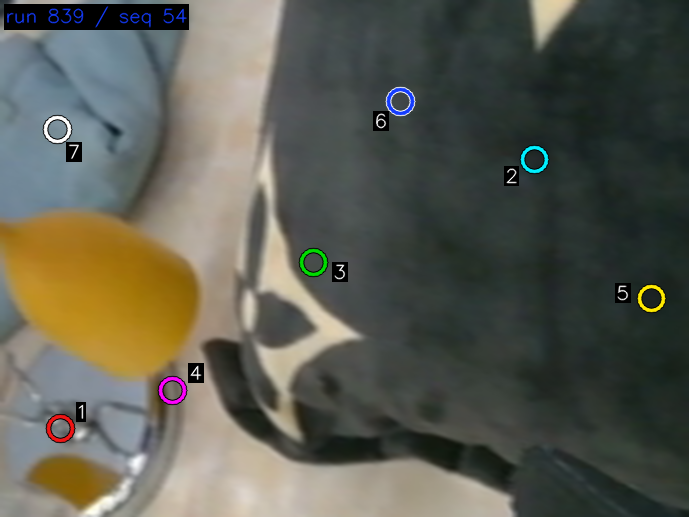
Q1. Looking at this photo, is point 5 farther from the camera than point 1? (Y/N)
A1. N

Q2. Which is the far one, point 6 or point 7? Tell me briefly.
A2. Between point 6 and point 7, the greater distance from the camera belongs to point 7.

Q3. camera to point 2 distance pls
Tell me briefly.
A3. The distance from the camera to point 2 is 0.350m.

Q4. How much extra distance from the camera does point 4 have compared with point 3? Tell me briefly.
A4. The range offset of point 4 beyond point 3 is 0.213m.

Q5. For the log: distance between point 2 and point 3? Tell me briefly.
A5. Taking depth into account, point 2 and point 3 are 0.118m apart.

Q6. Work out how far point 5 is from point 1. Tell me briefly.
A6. The Euclidean distance from point 5 to point 1 measures 0.429m.

